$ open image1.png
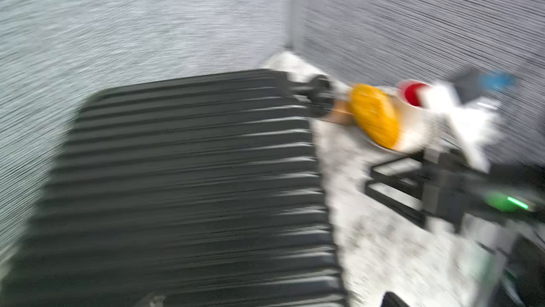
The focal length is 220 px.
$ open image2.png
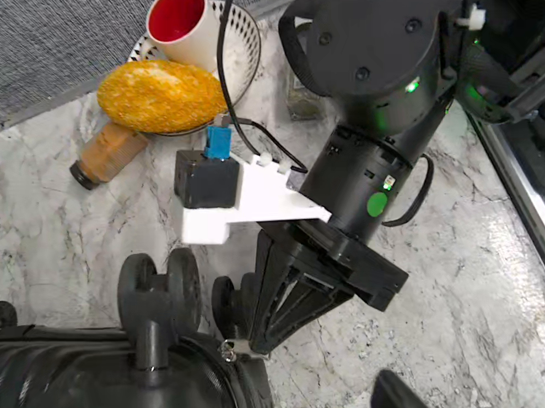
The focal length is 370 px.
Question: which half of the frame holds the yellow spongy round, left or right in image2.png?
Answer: left

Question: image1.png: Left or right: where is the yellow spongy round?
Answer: right

